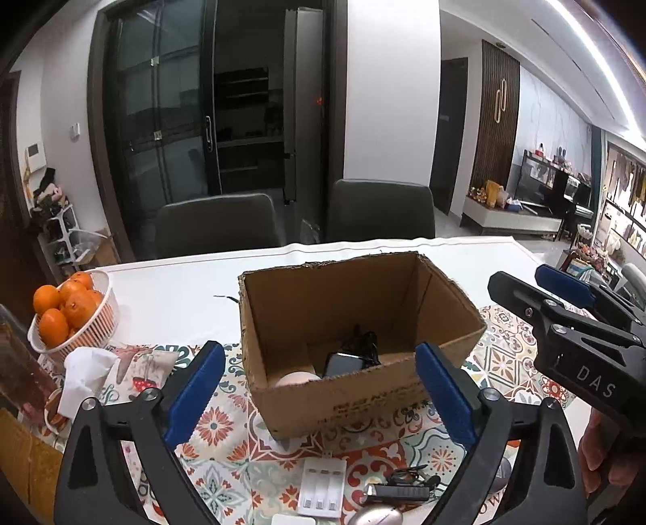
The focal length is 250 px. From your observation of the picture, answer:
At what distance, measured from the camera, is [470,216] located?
2327 millimetres

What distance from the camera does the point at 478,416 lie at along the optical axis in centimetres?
6.1

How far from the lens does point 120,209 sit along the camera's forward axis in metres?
1.247

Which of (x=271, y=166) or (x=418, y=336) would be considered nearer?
(x=418, y=336)

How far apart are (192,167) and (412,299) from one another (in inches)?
56.47

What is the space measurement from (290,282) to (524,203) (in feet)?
11.192

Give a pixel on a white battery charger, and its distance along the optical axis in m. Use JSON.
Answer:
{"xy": [323, 487], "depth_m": 0.196}

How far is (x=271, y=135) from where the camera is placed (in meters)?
2.659

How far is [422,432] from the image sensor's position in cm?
25.1

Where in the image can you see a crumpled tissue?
[83, 372]

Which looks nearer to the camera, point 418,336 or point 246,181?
point 418,336

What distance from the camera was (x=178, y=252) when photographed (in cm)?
62.1

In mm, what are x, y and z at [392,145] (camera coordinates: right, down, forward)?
(418, -752, 1260)

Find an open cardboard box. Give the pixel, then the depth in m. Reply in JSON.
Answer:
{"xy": [355, 307], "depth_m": 0.340}

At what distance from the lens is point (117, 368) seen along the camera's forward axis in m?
0.232

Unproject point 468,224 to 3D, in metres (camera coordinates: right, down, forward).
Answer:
(1.695, -0.573, 2.427)

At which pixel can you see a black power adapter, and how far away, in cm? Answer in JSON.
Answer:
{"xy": [343, 364], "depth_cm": 30.8}

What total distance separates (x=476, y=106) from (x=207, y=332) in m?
3.007

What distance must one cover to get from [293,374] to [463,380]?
23.2cm

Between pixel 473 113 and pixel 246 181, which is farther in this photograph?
pixel 246 181

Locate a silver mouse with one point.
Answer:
[376, 516]

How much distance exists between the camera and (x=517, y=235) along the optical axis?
7.502ft
